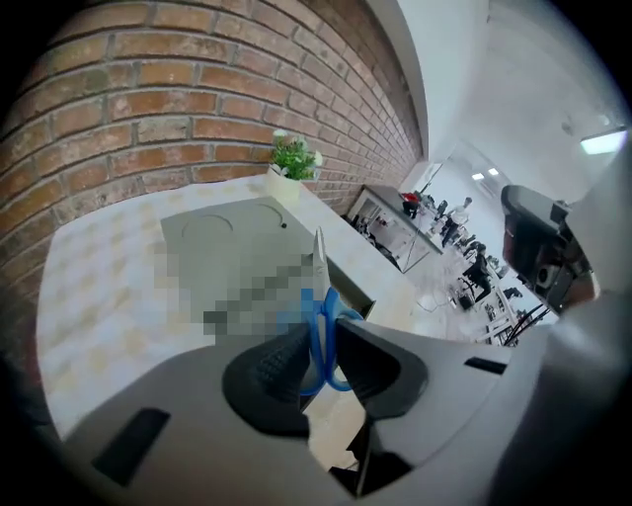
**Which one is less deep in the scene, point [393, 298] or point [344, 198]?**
Point [393, 298]

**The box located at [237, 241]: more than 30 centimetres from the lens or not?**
No

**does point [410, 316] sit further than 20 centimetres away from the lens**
Yes

